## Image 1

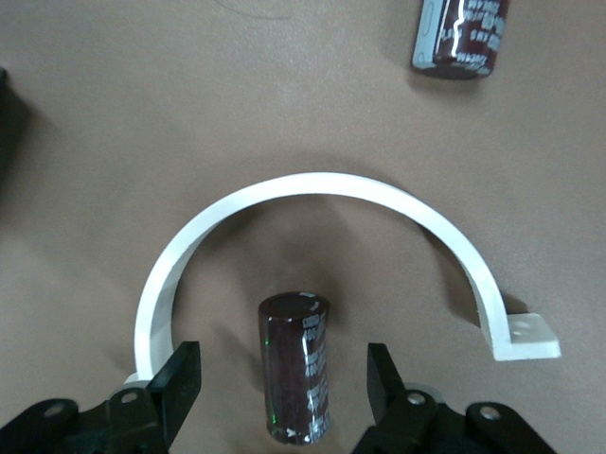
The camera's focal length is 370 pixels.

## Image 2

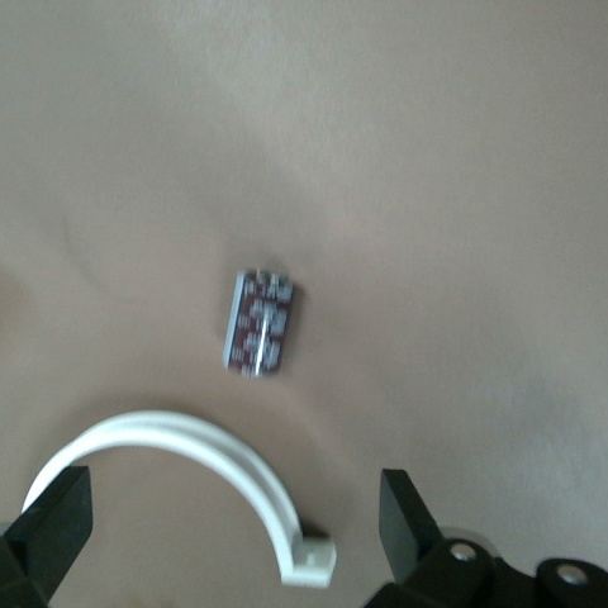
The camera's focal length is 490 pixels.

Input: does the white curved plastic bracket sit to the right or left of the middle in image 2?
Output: left
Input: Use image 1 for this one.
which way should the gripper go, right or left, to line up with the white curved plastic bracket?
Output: right
